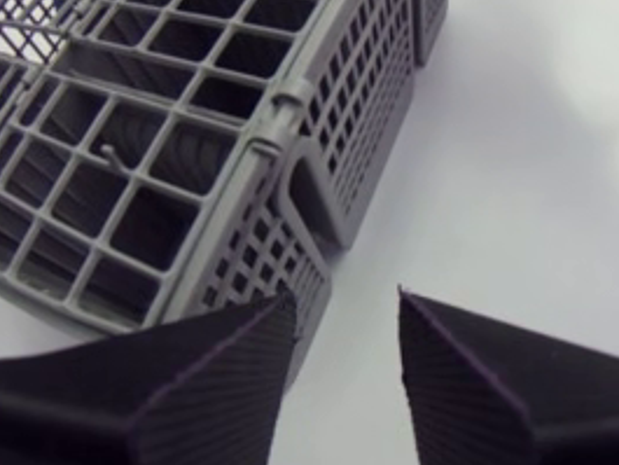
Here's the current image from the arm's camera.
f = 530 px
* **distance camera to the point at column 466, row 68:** 10 in
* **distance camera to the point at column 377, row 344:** 8 in
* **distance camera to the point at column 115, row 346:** 3 in
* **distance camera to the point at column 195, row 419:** 2 in
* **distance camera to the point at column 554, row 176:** 8 in
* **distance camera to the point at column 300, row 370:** 8 in
